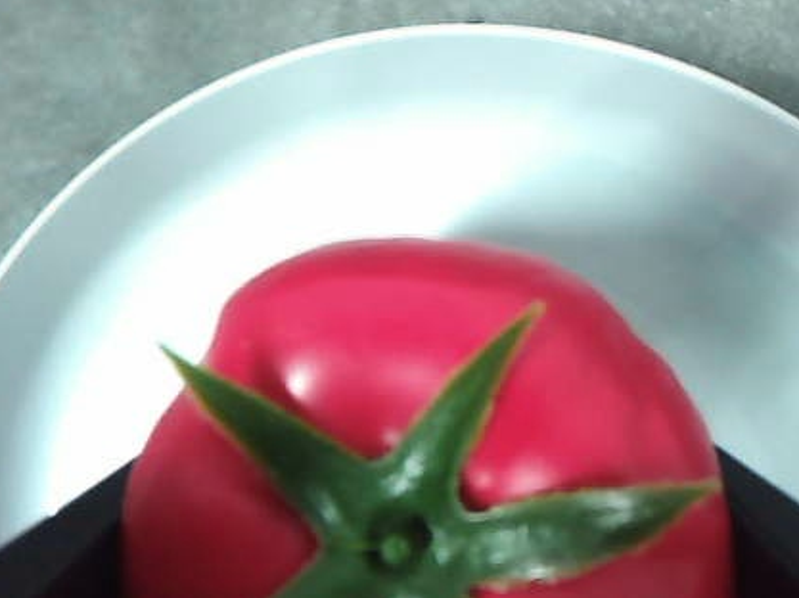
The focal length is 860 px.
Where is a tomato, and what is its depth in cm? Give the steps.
Location: (351, 338)
Edges: (131, 478), (715, 478)
Apparent size = 715 - 131 = 584 px
Real size ~ 6.3 cm
Distance = focal length * real size / apparent size = 860 * 6.3 / 584 = 9.3 cm
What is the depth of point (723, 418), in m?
0.145
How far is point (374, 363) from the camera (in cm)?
8.7
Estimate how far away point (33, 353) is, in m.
0.154
